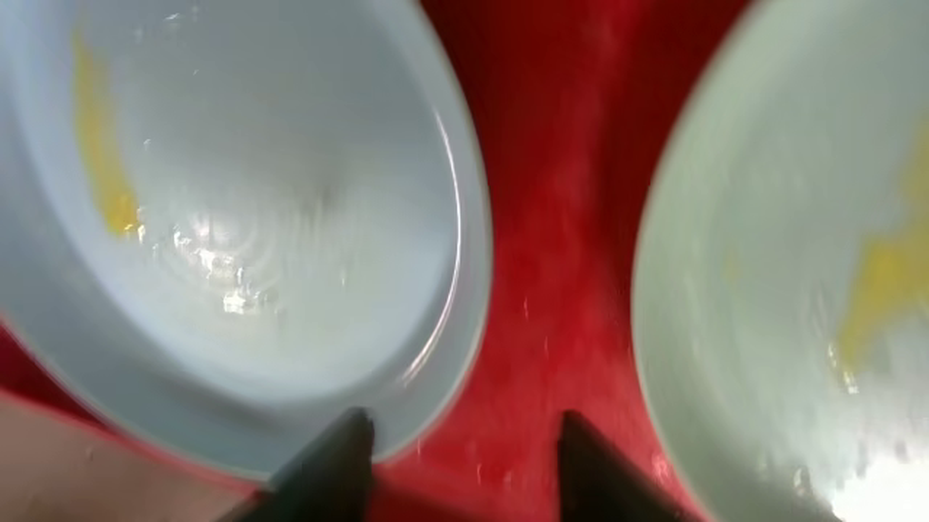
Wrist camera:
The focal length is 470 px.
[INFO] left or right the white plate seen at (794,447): Right.
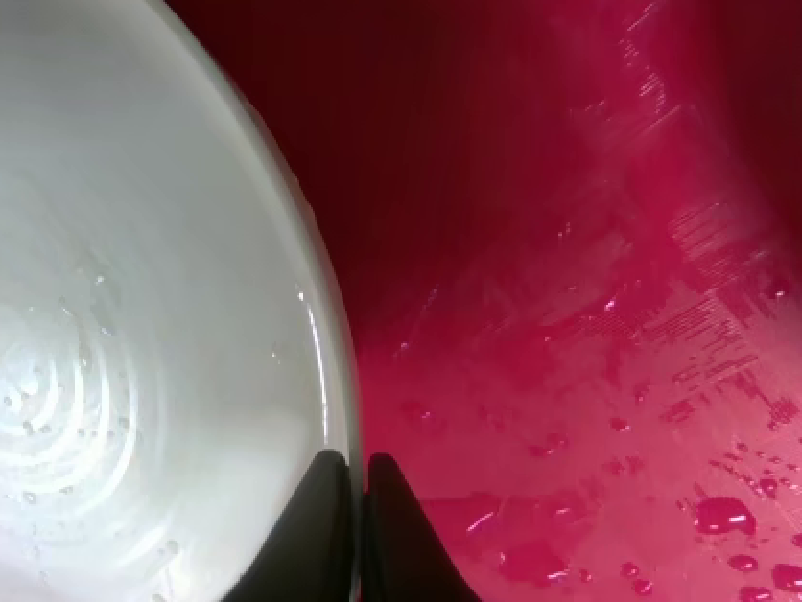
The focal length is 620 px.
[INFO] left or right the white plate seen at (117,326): Left.
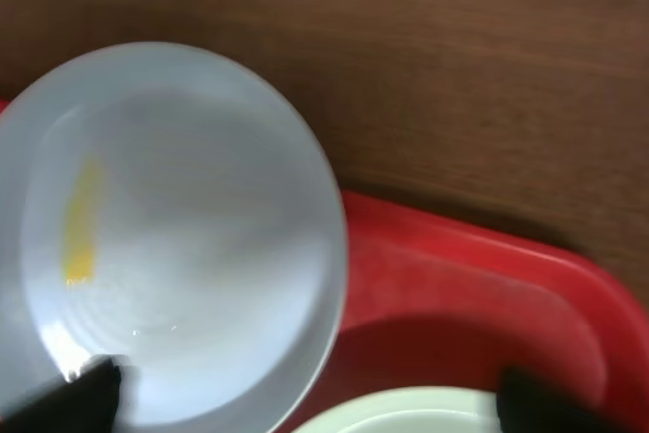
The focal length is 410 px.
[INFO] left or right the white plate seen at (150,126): Left.
